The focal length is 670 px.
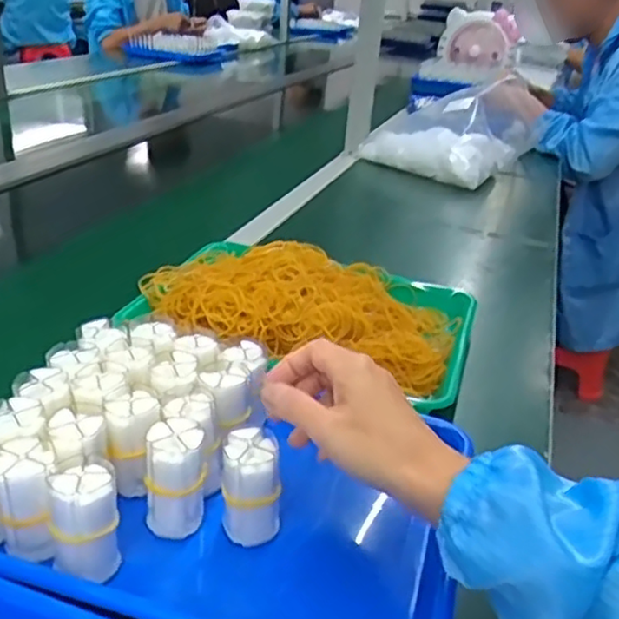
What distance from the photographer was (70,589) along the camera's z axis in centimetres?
36.9

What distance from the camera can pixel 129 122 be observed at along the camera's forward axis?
8.453 feet

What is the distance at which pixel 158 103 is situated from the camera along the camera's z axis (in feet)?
8.433

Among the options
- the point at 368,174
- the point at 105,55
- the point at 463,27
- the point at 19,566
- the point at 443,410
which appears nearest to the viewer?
the point at 19,566

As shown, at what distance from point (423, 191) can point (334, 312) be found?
64.1cm

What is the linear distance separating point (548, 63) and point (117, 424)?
7.051 ft

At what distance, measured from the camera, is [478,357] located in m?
1.226

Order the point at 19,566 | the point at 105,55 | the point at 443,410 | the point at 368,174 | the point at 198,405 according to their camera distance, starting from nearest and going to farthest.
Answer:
the point at 19,566, the point at 198,405, the point at 443,410, the point at 368,174, the point at 105,55

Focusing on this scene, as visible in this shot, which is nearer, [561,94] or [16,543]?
[16,543]

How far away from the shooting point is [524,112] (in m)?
1.324

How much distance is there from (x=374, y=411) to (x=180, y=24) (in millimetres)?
2378

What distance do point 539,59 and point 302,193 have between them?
1.199 m

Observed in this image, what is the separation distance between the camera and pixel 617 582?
0.307 m

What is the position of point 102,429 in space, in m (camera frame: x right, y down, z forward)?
(-0.134, 0.078, 0.431)

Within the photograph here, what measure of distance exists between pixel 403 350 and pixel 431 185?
65.1cm

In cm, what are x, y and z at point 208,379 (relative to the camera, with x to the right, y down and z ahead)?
(-7.2, 5.0, 47.5)

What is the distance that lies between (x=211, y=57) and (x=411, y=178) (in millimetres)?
1326

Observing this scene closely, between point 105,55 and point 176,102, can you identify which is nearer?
point 105,55

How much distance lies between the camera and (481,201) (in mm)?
1164

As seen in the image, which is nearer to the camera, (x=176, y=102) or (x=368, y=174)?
(x=368, y=174)

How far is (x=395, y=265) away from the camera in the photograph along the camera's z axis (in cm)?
132.1

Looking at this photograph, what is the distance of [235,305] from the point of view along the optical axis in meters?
0.615

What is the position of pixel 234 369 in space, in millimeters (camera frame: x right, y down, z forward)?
(-56, 45, 497)
